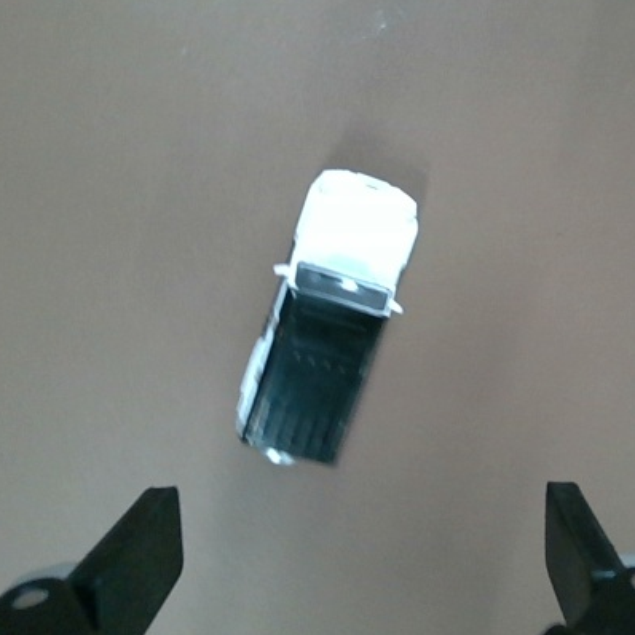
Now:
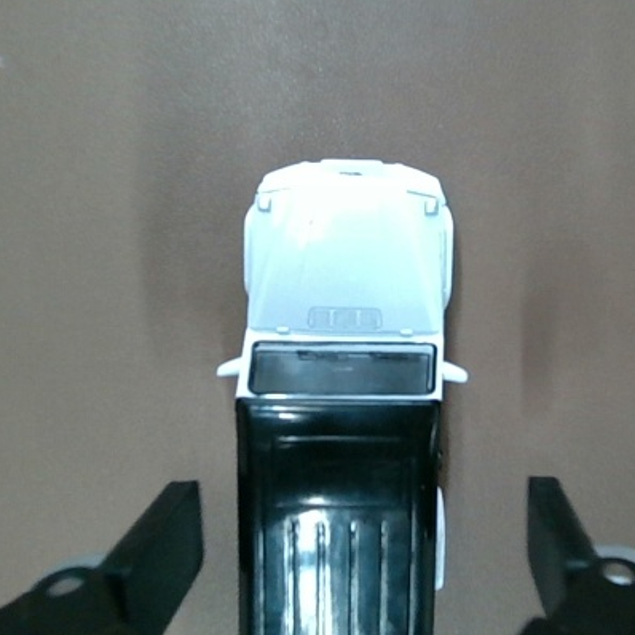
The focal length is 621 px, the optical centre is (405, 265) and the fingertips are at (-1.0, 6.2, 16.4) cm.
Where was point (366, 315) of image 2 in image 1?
[358, 265]
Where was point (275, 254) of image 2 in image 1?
[321, 219]
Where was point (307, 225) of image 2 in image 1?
[342, 207]
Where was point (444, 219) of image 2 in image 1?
[414, 225]
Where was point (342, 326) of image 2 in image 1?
[345, 267]
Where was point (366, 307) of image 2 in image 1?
[358, 261]
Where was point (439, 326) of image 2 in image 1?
[392, 284]
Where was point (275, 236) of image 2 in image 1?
[324, 208]
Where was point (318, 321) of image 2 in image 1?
[333, 261]
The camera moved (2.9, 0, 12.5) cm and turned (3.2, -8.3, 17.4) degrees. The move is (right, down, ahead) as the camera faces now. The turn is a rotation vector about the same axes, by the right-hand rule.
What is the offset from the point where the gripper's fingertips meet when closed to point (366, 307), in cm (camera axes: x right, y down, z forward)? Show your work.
In image 1: (358, 261)
Lens distortion: small
Without the rotation = (358, 261) rotated by (-3.2, 8.3, -17.4) degrees = (453, 296)
Disparity in x = 453 - 366 = 87 px
Pixels from centre = 453 - 405 = 48 px
Depth = (focal length * move right - pixels from centre * move ahead) / disparity = (621 * 2.9 - 48 * 12.5) / 87 = (1800.9 - 600) / 87 = 1200.9 / 87 = 13.8 cm
Right of the camera = (x - centre x) * depth / focal length = (366 - 405) * 13.8 / 621 = -0.9 cm
Down from the camera = (y - centre y) * depth / focal length = (307 - 265) * 13.8 / 621 = 0.9 cm
Offset = (right, down, depth) - fingertips = (-0.9, 0.9, 13.8) - (-1.0, 6.2, 16.4) = (0.1, -5.3, -2.6) cm
Between the fingers? no
